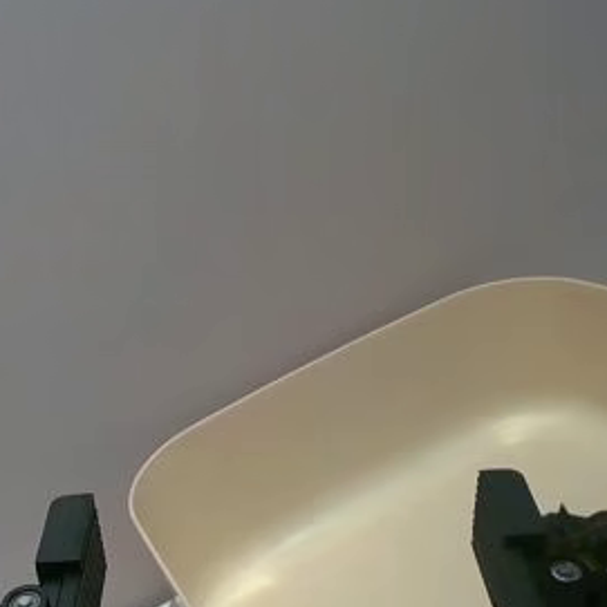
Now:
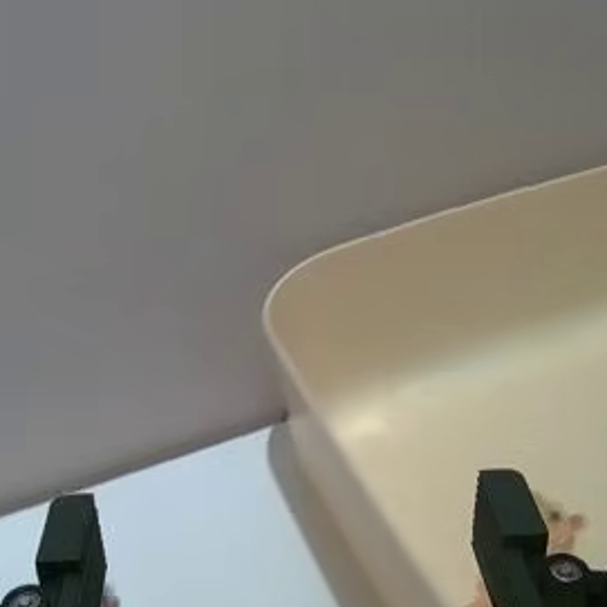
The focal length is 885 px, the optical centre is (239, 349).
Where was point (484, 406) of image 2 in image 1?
[360, 542]
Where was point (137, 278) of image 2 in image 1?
[16, 488]
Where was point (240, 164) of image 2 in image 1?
[90, 370]
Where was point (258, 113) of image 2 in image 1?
[96, 323]
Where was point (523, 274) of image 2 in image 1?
[371, 414]
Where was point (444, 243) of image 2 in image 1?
[290, 402]
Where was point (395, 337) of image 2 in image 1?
[266, 494]
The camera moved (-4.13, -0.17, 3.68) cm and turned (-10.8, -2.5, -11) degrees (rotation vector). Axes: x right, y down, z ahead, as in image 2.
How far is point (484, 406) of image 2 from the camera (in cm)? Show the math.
In image 1: (360, 542)
Lens distortion: small
Corrected for the turn = (360, 542) rotated by (10.8, 2.5, 11) degrees = (373, 396)
Disparity in x = 373 - 484 = -111 px
Pixels from centre = 373 - 239 = 134 px
Depth = (focal length * move right - pixels from centre * move ahead) / disparity = (885 * (-4.13) - 134 * 3.68) / (-111) = (-3655.05 - 493.12) / (-111) = -4148.17 / (-111) = 37.4 cm
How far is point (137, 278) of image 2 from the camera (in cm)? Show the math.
In image 1: (16, 488)
Lens distortion: small
Corrected for the turn = (16, 488) rotated by (10.8, 2.5, 11) degrees = (52, 280)
Disparity in x = 52 - 137 = -85 px
Pixels from centre = 52 - 239 = -187 px
Depth = (focal length * move right - pixels from centre * move ahead) / disparity = (885 * (-4.13) - (-187) * 3.68) / (-85) = (-3655.05 - (-688.16)) / (-85) = -2966.89 / (-85) = 34.9 cm
